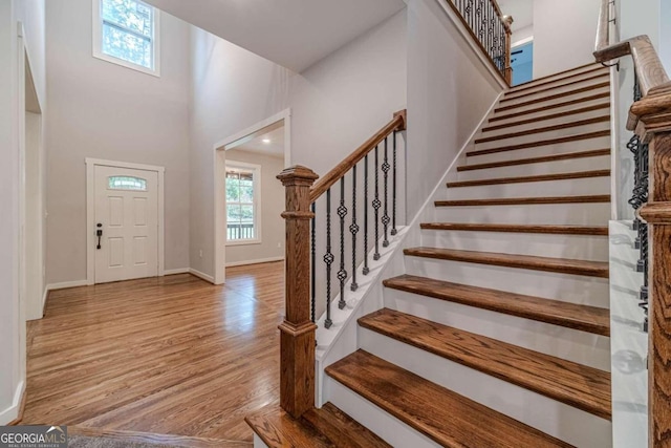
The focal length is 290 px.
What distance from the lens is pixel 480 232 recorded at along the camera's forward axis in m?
1.95

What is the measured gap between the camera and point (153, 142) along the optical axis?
5.39 metres

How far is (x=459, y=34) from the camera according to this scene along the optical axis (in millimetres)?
2850

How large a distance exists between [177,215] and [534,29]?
7.76 meters

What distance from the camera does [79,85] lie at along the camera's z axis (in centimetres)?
466

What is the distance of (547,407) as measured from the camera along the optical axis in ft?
3.36

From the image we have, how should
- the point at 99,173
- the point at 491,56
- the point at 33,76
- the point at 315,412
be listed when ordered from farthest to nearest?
the point at 99,173
the point at 491,56
the point at 33,76
the point at 315,412

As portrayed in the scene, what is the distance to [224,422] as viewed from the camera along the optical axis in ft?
5.28

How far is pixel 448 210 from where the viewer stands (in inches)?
92.3

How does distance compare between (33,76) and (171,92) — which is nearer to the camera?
(33,76)

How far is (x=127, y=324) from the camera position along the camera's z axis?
3.01m

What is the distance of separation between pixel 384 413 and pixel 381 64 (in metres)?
2.26

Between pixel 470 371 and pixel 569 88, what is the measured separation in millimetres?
3859

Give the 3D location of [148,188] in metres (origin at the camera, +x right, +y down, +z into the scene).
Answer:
(-3.42, -0.65, 5.36)

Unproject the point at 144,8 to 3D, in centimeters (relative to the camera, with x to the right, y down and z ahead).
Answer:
(-344, -386, 528)

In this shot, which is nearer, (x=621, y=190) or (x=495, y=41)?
(x=621, y=190)

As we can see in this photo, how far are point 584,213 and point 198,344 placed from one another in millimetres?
3003

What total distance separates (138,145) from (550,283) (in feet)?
20.3

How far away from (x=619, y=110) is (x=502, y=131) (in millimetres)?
1737

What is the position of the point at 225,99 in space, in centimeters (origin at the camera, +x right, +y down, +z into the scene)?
(-168, -191, 450)

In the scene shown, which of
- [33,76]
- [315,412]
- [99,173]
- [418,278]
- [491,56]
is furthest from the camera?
[99,173]

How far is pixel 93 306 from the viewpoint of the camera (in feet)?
11.9

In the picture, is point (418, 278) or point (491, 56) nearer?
point (418, 278)
